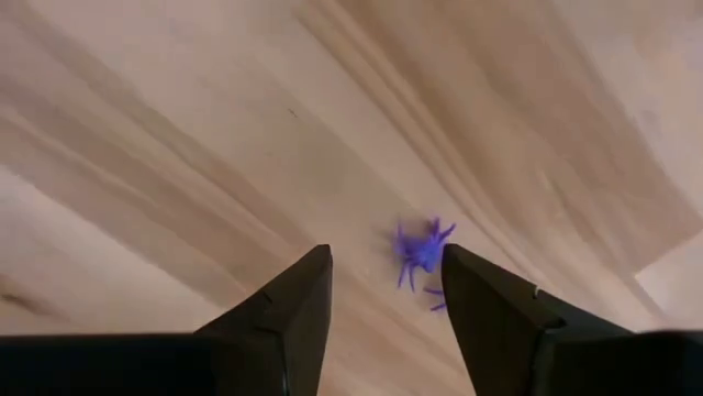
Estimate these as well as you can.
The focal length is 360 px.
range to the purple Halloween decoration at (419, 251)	14.1 cm.
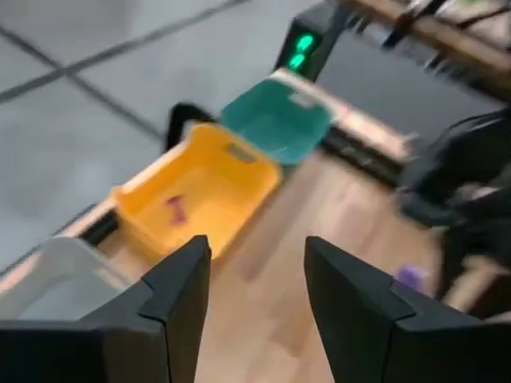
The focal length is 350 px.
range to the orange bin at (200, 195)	50.8 cm.
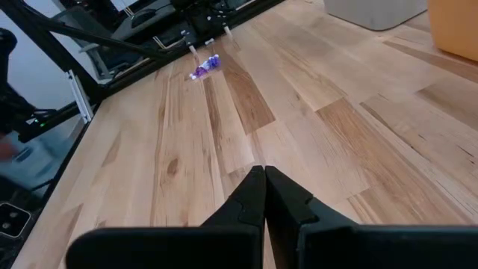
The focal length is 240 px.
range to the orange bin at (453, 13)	21.8 cm.
